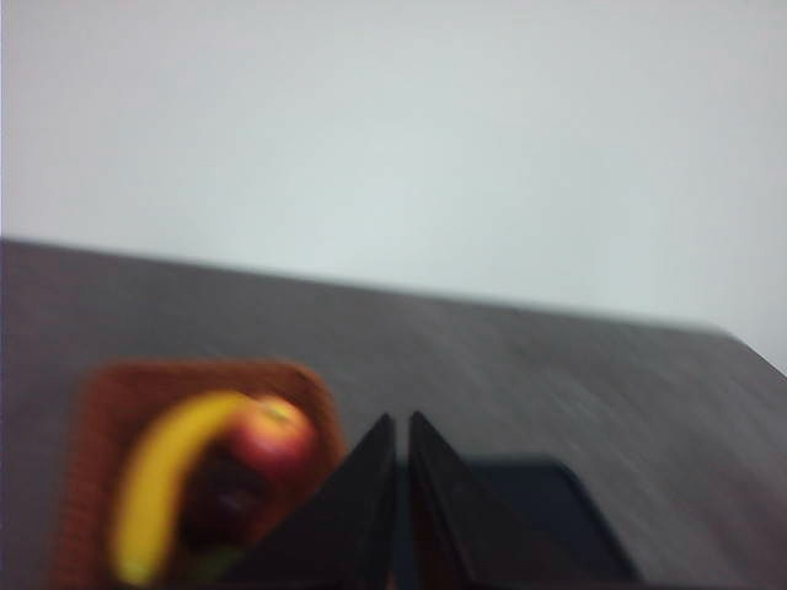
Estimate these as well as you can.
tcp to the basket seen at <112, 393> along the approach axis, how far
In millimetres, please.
294 mm

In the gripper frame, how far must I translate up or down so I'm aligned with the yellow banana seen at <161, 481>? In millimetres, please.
down: 192 mm

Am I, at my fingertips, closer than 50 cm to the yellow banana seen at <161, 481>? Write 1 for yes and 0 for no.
1

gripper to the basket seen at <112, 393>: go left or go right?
left

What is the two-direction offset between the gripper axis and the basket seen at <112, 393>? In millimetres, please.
left: 237 mm, down: 164 mm

